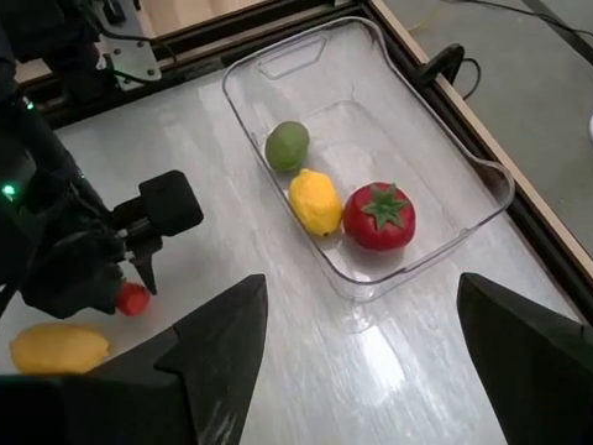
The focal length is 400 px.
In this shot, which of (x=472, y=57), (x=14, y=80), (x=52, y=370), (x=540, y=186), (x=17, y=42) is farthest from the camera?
(x=472, y=57)

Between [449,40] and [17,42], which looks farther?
[449,40]

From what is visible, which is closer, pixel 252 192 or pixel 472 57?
pixel 252 192

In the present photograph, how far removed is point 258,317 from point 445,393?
1.055 ft

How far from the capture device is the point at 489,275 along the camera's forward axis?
39.3cm

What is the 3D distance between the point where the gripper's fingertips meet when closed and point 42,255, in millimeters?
239

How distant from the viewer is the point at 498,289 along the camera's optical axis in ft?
0.293

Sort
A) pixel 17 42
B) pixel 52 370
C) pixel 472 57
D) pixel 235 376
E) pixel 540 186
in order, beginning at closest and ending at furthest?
pixel 235 376 → pixel 52 370 → pixel 17 42 → pixel 540 186 → pixel 472 57

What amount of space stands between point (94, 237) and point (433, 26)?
193.1cm

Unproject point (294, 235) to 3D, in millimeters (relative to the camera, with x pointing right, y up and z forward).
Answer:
(-1, -14, 429)

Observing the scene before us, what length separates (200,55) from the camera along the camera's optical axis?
0.528 m

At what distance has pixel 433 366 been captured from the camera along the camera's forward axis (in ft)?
1.187

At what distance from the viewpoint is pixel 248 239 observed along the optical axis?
431mm

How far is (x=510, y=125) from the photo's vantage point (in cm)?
152.5

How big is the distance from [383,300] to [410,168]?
159 mm

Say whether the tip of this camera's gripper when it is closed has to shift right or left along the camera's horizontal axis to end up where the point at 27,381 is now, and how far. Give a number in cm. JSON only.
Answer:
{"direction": "left", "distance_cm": 4.3}

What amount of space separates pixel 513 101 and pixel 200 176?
1.556 m

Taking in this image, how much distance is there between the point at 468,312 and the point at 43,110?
0.559 meters

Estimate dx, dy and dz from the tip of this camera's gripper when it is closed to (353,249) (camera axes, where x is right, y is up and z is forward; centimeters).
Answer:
(4.2, -0.9, 30.9)

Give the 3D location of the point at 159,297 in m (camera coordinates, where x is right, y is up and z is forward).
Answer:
(-0.136, -0.075, 0.411)

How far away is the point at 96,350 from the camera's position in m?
0.361

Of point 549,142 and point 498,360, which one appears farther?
point 549,142

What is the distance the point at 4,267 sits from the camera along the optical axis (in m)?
0.221

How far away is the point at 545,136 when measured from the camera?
4.892ft

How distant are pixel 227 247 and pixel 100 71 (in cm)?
26.2

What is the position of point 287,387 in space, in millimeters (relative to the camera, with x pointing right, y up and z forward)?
(-8, -151, 365)

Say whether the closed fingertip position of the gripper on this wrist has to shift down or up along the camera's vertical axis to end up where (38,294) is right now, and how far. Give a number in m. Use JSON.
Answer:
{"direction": "down", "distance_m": 0.029}
